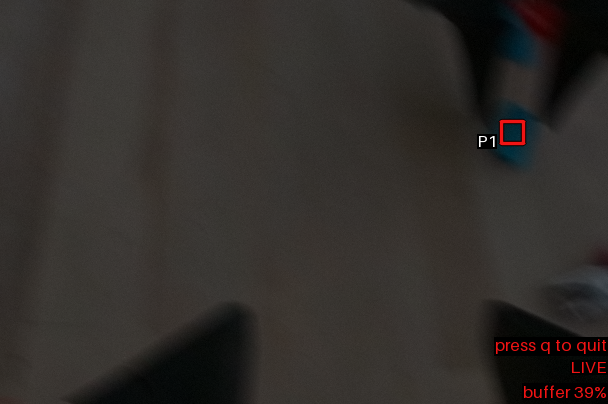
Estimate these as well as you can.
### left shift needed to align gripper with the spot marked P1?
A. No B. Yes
A.

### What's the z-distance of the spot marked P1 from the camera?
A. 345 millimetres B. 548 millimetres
A.

